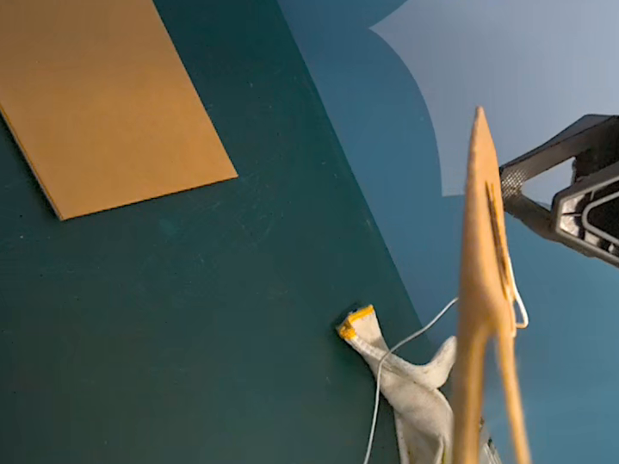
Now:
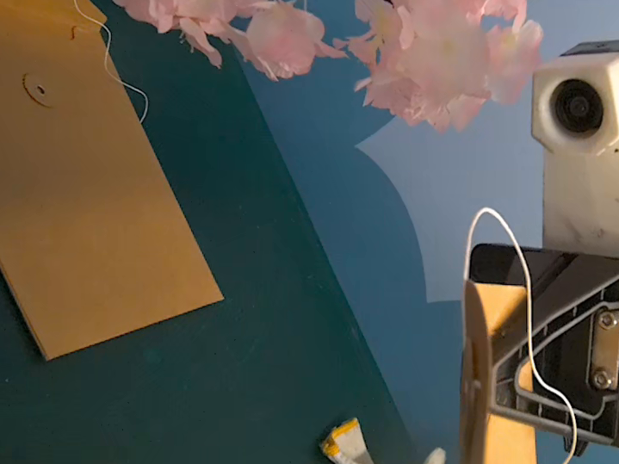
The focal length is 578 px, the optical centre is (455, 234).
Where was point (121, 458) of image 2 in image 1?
[143, 321]
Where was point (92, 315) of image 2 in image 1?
[106, 179]
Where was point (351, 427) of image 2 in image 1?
[367, 313]
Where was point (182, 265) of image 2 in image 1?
[194, 138]
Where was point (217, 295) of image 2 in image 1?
[231, 172]
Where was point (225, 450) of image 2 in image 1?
[245, 323]
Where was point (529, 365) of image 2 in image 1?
moved
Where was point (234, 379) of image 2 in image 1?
[252, 256]
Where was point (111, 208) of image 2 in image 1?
[119, 72]
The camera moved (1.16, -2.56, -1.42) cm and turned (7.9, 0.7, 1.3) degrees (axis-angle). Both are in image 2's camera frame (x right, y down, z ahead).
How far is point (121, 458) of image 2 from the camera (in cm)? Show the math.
In image 1: (143, 321)
Lens distortion: small, but non-square pixels can throw off triangulation
Estimated depth ≈ 34.6 cm
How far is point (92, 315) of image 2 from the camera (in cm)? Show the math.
In image 1: (106, 179)
Lens distortion: small, but non-square pixels can throw off triangulation
Estimated depth ≈ 36.4 cm
